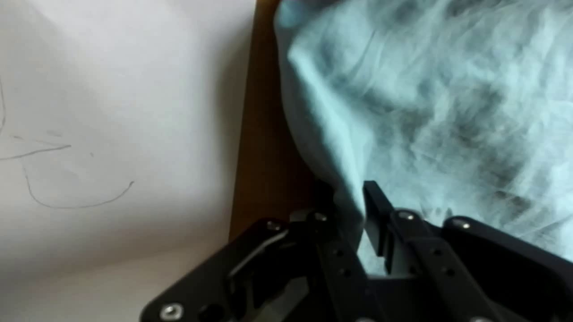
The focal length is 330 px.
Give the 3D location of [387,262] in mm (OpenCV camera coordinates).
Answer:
(41, 41, 134)

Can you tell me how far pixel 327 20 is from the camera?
0.401ft

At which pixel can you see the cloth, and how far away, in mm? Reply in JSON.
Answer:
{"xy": [447, 111], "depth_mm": 159}

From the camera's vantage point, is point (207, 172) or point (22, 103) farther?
point (207, 172)

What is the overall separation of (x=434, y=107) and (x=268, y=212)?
94 mm

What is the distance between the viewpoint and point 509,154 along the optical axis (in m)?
0.182

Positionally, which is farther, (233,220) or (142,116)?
(233,220)

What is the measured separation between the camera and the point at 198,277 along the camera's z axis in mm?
94

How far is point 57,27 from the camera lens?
108 mm

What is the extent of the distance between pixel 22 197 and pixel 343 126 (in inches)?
5.25

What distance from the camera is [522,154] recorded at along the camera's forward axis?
0.184 meters

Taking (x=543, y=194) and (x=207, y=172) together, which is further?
(x=543, y=194)

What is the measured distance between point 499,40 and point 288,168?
0.364ft

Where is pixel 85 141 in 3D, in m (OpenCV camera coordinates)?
(-0.078, -0.008, 0.127)

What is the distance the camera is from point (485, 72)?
15.2 cm

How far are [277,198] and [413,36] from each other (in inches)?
3.72

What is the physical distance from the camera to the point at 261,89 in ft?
0.450

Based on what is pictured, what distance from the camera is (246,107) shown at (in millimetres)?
139
